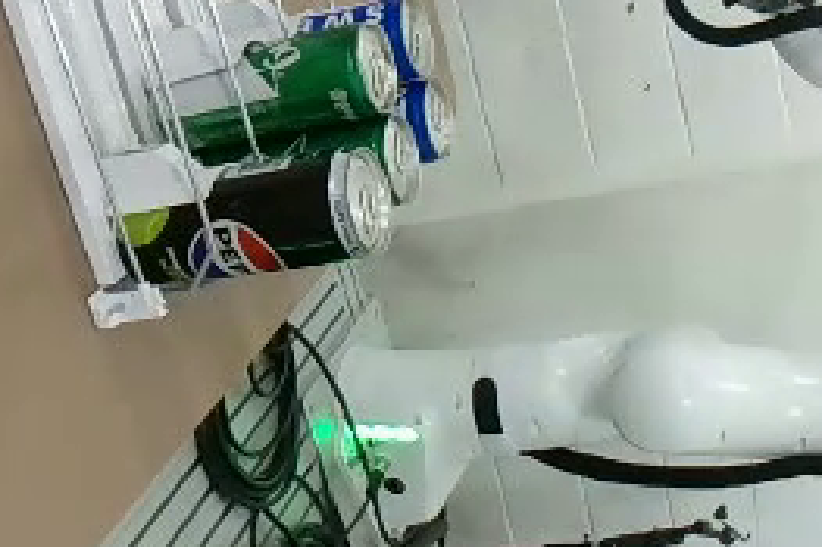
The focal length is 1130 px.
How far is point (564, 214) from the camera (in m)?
2.13
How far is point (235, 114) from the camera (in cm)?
60.6
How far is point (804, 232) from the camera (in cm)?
196.7
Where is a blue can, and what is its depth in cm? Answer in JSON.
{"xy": [426, 107], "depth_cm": 65.9}
